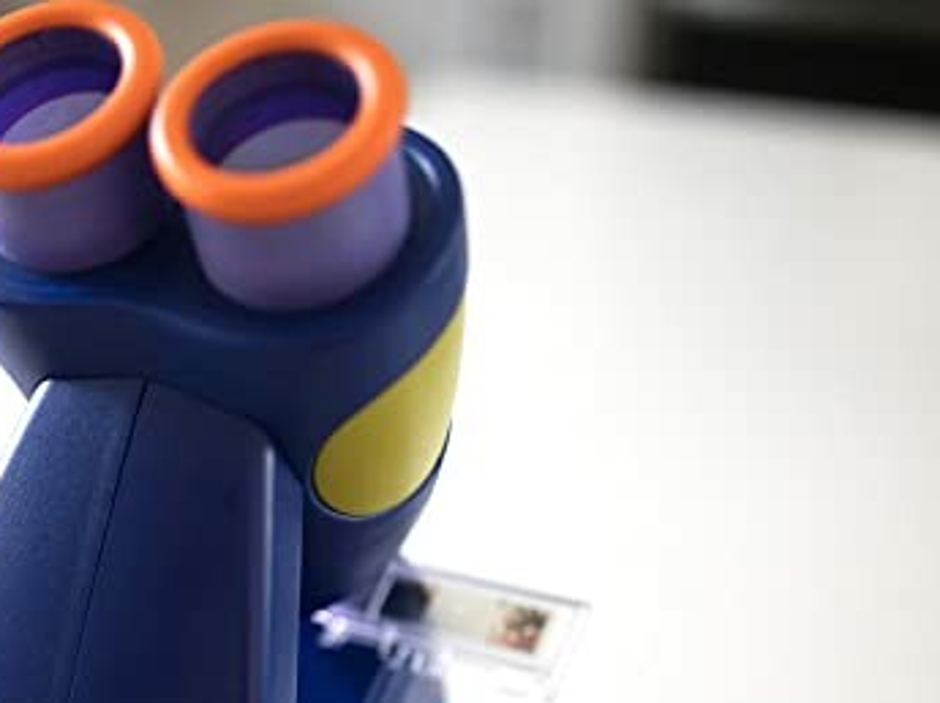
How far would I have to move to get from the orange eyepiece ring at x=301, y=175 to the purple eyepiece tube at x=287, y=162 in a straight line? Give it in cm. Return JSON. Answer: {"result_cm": 2.1}
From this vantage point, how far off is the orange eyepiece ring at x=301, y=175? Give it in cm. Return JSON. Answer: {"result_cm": 62.8}
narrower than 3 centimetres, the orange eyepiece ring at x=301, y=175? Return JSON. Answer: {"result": false}
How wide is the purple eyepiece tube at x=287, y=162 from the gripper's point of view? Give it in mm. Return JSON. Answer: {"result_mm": 51}
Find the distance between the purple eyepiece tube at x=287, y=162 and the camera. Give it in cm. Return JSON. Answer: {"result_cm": 64.8}
